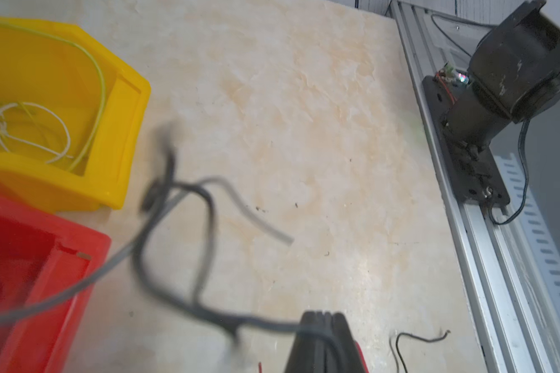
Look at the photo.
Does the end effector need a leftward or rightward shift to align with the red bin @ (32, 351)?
left

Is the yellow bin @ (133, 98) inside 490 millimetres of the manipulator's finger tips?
Yep

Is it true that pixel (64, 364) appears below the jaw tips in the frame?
Yep

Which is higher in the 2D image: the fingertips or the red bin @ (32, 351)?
The fingertips

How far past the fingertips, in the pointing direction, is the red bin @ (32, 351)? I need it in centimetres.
2

